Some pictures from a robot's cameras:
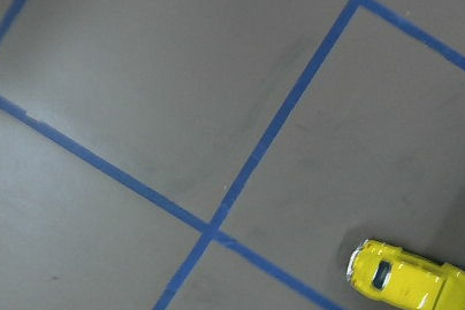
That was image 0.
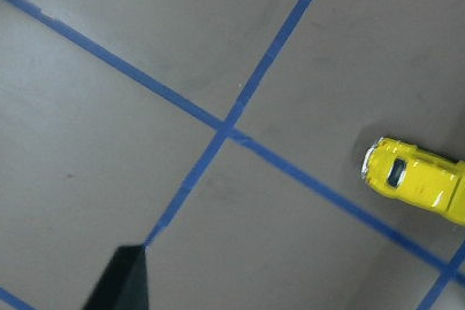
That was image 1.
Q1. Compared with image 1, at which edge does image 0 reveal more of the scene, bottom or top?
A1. top

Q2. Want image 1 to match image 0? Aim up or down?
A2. up

